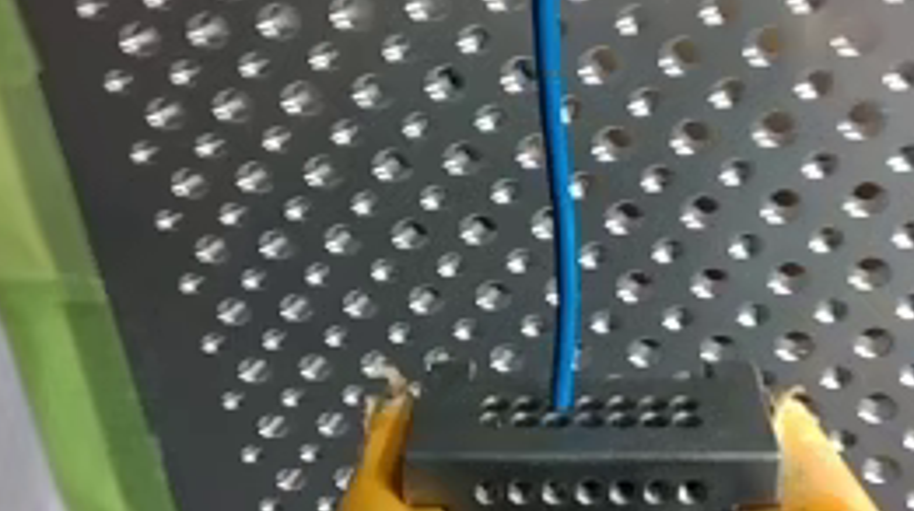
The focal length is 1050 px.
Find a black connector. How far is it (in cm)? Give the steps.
Pixel: (590, 453)
Edges: (404, 460), (775, 454)
Span in the image = √((775 - 404)² + (460 - 454)²) = 371 px
Actual span ≈ 4.0 cm
Depth = focal length × actual span / span in the image = 1050 × 4.0 / 371 = 11.3 cm
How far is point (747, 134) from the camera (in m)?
0.259
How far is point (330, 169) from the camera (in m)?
0.288
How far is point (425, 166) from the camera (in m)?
0.279
